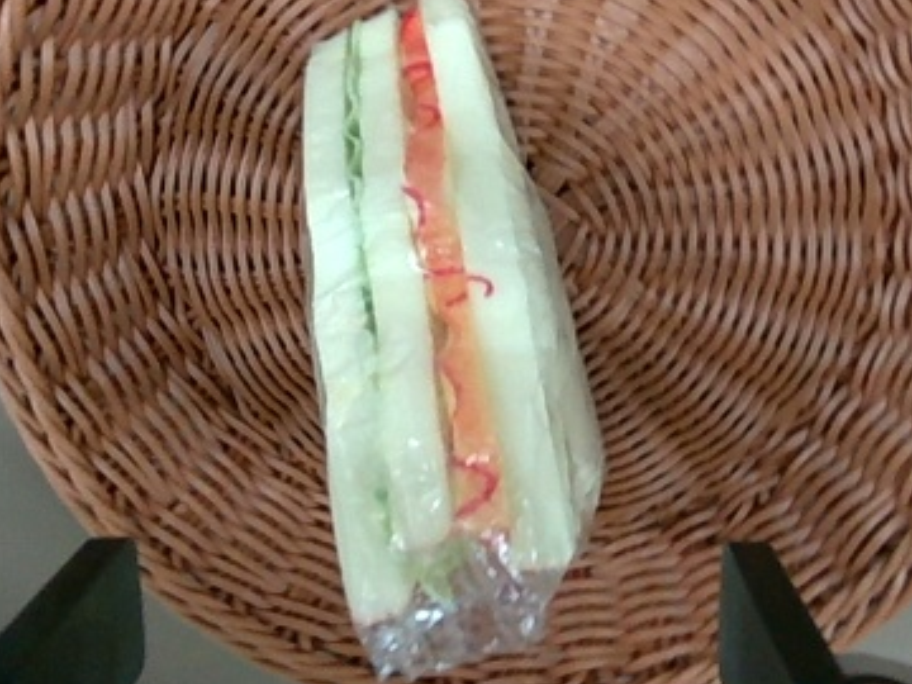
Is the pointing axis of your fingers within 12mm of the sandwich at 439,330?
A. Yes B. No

B

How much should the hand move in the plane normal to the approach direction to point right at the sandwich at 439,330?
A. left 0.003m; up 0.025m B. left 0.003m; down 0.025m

A

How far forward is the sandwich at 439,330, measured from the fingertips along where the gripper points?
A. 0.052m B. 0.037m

A

